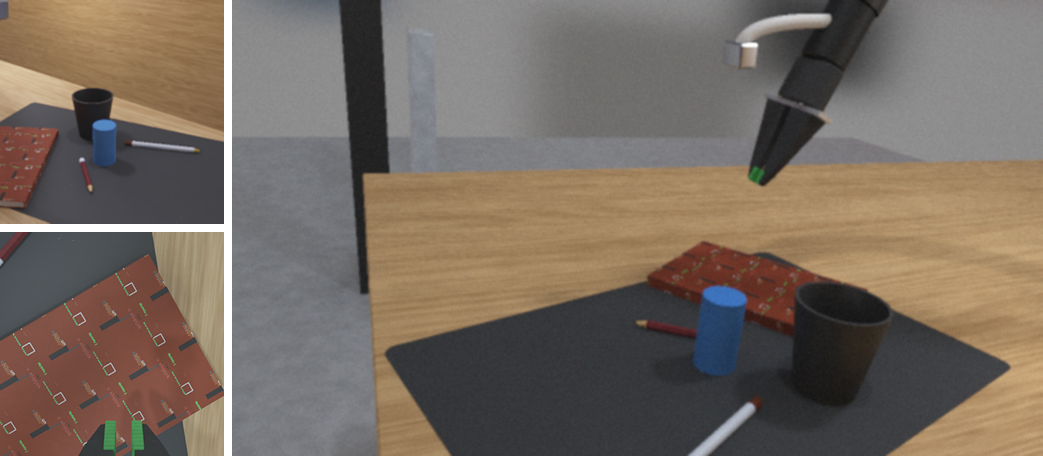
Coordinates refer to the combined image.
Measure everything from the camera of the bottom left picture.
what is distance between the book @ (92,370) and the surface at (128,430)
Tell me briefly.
Looks like 6.5 cm.
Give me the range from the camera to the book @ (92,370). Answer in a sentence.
The camera is 23.6 cm from the book @ (92,370).
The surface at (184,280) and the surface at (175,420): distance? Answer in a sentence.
I get 13.1 cm.
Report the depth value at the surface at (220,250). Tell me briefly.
24.2 cm from the camera.
